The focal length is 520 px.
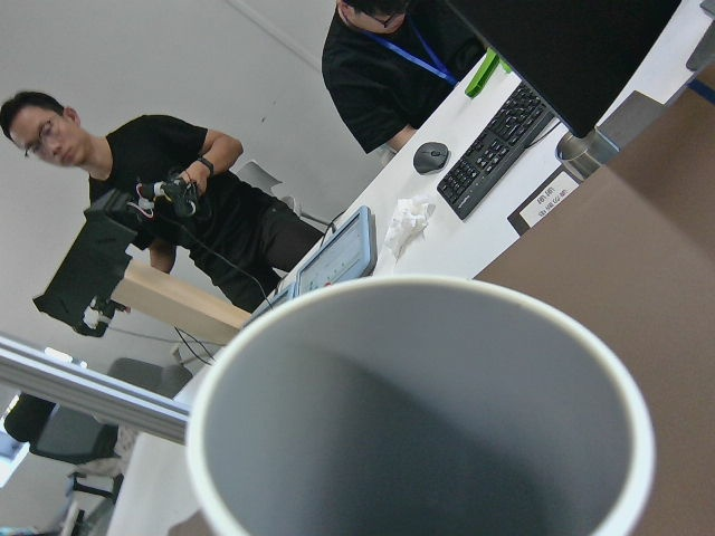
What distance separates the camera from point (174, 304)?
1.475 metres

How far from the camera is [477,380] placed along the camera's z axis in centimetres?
13.6

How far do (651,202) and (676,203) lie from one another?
0.082 feet

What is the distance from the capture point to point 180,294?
149.4 cm

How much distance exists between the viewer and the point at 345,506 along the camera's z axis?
0.480 ft

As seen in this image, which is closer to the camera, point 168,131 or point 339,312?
point 339,312

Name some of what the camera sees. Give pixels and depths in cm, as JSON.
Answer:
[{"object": "cup", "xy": [425, 436], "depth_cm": 14.9}]

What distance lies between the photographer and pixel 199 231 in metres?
1.769

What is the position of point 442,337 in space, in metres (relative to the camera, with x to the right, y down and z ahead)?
(0.022, 0.019, 0.137)

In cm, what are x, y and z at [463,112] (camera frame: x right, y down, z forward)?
(23.0, -34.2, 114.5)

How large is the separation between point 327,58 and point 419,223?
2.134 feet

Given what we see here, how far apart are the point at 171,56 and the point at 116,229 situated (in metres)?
1.294

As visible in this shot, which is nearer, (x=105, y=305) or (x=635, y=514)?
(x=635, y=514)

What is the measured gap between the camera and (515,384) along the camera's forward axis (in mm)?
128

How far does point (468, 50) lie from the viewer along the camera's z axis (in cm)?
139.9

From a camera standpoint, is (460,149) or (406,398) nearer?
(406,398)

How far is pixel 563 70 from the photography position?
1.801 ft

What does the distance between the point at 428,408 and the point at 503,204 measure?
77.2 centimetres
